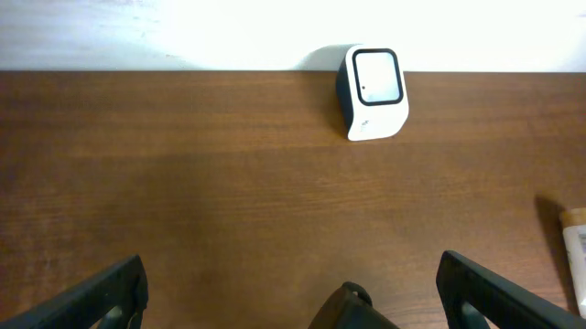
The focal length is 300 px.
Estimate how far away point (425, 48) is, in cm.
51.7
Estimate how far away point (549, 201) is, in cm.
50.1
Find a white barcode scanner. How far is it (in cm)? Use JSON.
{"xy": [371, 91], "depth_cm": 44.1}
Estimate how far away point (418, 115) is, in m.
0.53
